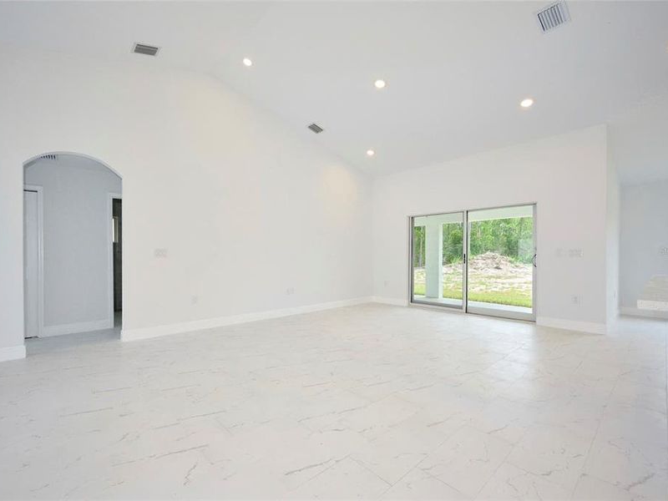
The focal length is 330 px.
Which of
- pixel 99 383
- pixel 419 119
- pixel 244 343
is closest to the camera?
pixel 99 383

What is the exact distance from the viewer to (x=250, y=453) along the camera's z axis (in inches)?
77.4

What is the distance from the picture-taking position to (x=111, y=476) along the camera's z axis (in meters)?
1.75

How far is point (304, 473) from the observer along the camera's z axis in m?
1.79

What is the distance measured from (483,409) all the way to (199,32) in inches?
203

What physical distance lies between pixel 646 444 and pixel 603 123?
4628mm

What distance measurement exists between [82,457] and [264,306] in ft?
13.5

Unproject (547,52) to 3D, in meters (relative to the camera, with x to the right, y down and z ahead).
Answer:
(2.42, -2.26, 3.83)

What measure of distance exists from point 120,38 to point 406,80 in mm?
3705

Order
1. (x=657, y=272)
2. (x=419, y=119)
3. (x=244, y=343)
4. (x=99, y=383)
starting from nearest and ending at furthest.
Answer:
(x=99, y=383), (x=244, y=343), (x=419, y=119), (x=657, y=272)

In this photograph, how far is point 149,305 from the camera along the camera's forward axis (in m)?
4.68

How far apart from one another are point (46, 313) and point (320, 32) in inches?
218

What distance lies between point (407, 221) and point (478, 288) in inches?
81.9

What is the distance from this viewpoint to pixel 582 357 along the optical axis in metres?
3.91

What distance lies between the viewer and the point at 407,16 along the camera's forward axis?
145 inches

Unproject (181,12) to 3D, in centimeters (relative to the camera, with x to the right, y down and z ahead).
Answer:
(-174, -270, 371)

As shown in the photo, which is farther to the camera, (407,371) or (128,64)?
(128,64)

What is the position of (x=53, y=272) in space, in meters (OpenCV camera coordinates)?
(-4.25, 0.34, 4.87)

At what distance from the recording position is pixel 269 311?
608 centimetres

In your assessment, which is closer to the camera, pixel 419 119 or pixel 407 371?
pixel 407 371

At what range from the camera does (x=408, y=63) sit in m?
4.37

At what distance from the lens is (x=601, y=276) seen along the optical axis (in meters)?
5.04

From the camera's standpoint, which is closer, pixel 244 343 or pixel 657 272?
pixel 244 343
